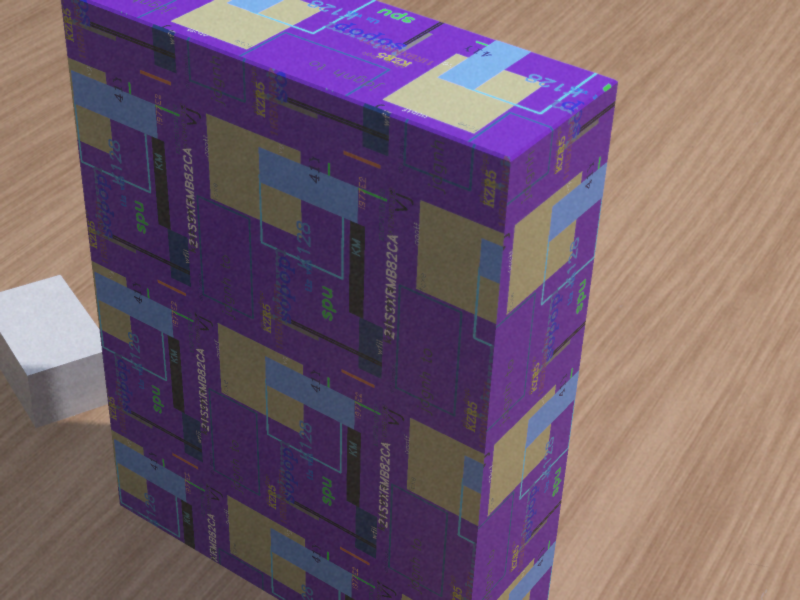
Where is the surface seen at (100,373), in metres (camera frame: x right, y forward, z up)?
(-0.129, 0.606, -0.032)

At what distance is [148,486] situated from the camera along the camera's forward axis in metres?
0.546

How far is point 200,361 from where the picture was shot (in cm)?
48.6

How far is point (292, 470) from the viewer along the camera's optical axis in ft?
1.588

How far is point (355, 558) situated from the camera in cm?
48.6

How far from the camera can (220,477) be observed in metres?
0.513

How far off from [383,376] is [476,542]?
0.201 ft

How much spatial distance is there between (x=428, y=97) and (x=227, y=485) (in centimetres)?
18.9

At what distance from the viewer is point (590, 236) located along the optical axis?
1.400 feet

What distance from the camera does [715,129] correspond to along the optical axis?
837 mm

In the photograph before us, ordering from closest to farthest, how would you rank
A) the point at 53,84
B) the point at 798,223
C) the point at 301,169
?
1. the point at 301,169
2. the point at 798,223
3. the point at 53,84

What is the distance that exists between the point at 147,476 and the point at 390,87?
21.9 cm

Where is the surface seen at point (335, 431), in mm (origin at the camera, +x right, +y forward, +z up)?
(-21, 459, -43)

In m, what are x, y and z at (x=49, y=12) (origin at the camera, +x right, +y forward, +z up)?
(-0.233, 0.938, 0.191)

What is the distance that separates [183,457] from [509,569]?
12.9 cm

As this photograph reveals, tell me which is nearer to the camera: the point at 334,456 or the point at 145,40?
the point at 145,40

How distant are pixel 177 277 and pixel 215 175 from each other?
51 mm

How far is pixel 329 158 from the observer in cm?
40.1

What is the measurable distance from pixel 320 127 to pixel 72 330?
0.253 m

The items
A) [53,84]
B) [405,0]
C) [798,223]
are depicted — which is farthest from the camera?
[405,0]

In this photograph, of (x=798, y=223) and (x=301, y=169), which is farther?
(x=798, y=223)

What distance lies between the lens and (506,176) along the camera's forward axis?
1.199 feet
